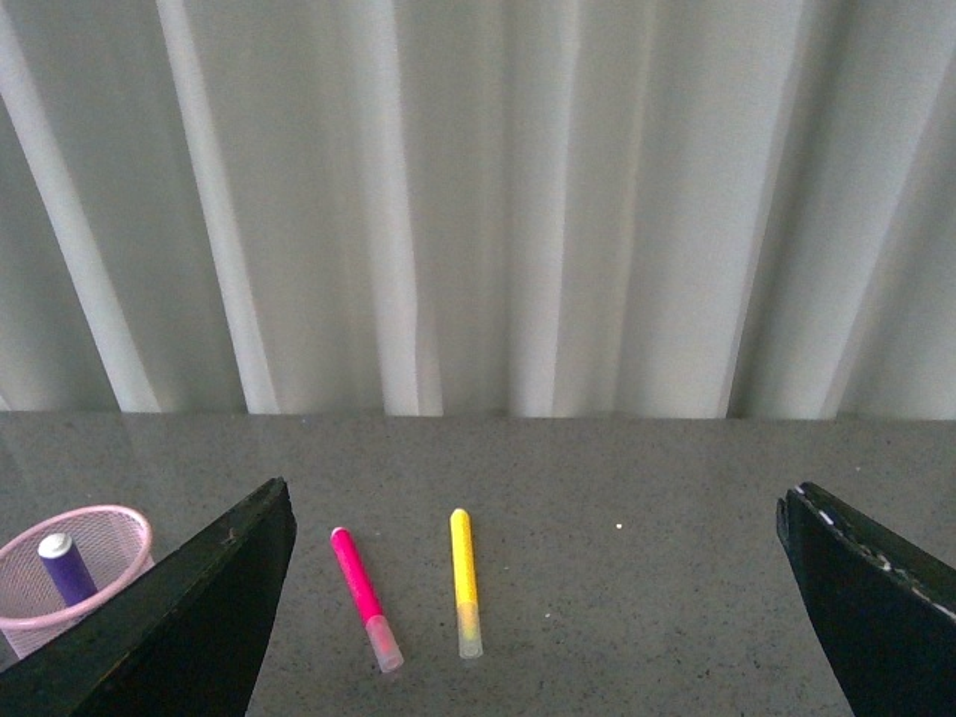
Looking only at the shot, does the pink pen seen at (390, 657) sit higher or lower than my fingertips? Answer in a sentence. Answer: The pink pen seen at (390, 657) is lower in the shot.
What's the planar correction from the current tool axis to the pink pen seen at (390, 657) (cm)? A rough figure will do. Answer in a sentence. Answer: The offset is 7cm left and 29cm down.
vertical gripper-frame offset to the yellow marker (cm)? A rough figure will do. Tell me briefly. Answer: A correction of 28cm down.
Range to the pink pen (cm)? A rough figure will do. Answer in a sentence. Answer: Its depth is about 39cm.
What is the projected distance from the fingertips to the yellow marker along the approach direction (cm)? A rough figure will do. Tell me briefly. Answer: Roughly 21cm ahead of the tips.
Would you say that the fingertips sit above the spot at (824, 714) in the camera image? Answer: Yes.
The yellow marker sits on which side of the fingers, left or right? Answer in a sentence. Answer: I'd say left.
